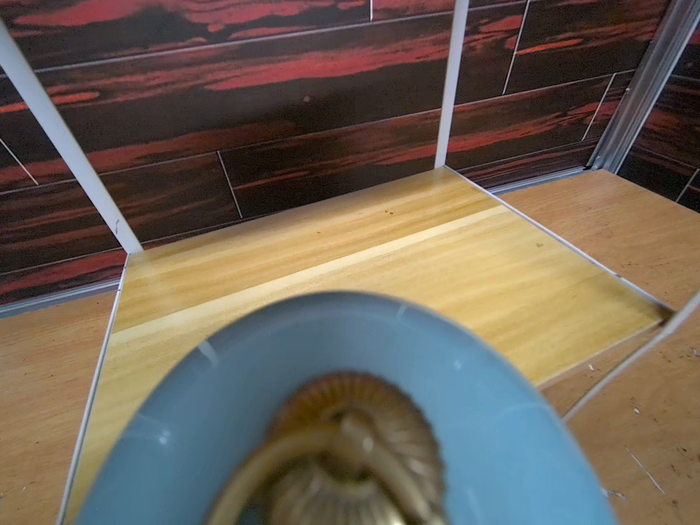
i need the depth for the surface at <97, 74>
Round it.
About 30 cm.
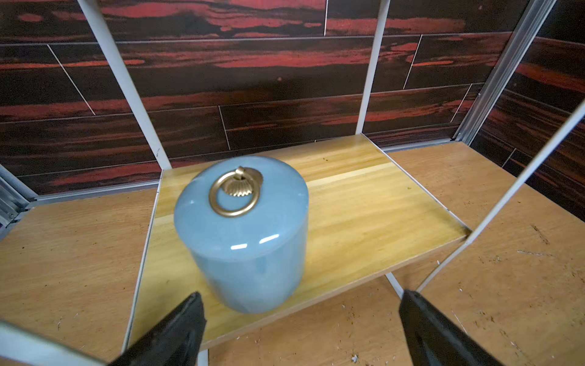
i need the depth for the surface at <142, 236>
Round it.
About 38 cm.
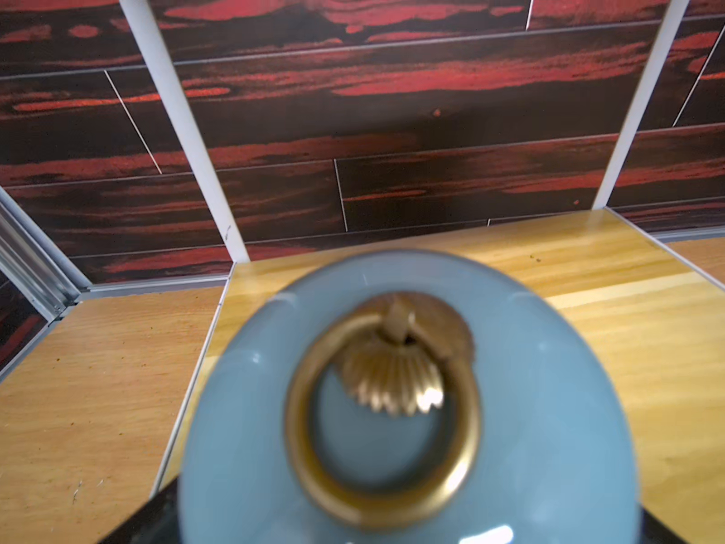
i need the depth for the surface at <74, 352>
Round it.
About 41 cm.
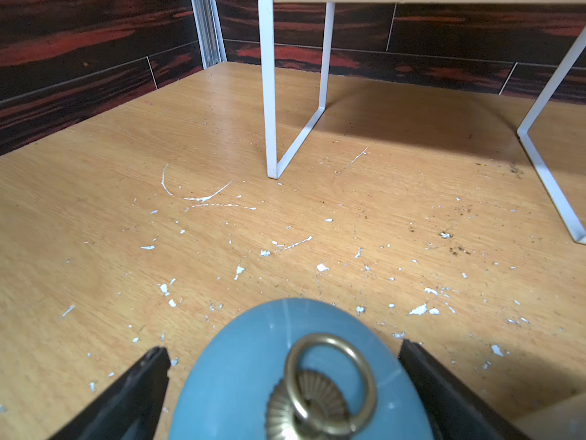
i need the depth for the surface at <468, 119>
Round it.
About 39 cm.
